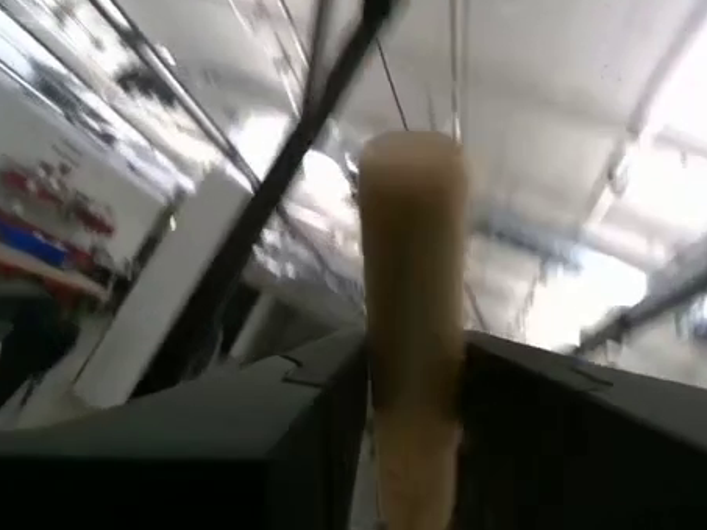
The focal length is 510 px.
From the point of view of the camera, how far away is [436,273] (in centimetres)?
8.7

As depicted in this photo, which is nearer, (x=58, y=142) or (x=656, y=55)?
(x=656, y=55)

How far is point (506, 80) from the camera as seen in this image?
282.8cm

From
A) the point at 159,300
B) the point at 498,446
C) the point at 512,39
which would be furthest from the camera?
the point at 159,300

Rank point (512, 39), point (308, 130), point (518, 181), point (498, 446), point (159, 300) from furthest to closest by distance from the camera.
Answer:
point (159, 300) → point (518, 181) → point (512, 39) → point (308, 130) → point (498, 446)

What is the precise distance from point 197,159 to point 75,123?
41.08 inches

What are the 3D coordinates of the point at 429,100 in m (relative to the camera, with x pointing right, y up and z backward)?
(0.505, 1.084, -3.312)

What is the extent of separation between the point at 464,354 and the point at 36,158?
16.657ft

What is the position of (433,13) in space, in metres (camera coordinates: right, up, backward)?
(0.426, 1.346, -2.675)

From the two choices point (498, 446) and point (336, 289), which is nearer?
point (498, 446)

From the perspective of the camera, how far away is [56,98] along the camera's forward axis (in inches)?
170.48

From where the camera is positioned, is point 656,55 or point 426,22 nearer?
point 656,55

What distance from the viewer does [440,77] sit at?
121.04 inches

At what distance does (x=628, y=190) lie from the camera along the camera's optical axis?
309.7cm

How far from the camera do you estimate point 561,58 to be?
99.43 inches

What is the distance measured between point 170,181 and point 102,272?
1.023m

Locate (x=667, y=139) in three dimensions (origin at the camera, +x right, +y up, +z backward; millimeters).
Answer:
(1663, 666, -2621)

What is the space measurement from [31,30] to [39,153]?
0.997 meters

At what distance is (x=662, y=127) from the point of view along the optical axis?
2567 millimetres

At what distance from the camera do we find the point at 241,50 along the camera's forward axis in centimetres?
364.9

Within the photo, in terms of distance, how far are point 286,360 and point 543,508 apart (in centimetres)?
4.1

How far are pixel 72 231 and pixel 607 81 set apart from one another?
4228 millimetres

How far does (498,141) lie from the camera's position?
331.3 cm
